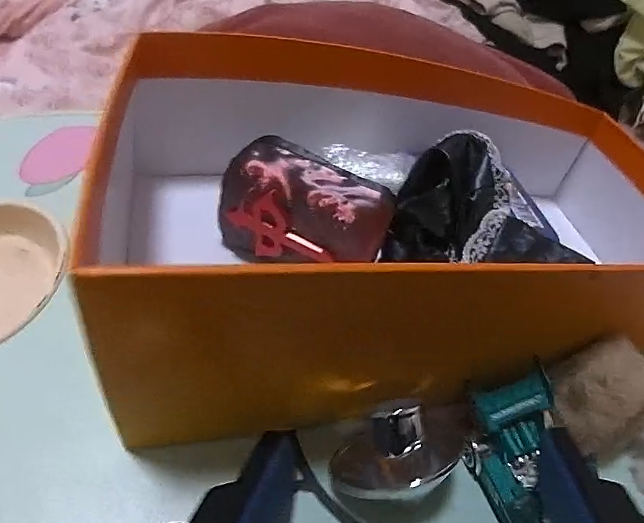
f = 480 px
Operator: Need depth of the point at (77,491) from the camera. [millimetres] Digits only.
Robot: 109
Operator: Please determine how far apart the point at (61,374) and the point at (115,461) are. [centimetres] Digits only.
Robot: 3.4
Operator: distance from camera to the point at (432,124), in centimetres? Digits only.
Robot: 21.6
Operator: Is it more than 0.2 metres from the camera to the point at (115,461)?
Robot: no
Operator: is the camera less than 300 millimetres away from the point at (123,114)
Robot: yes
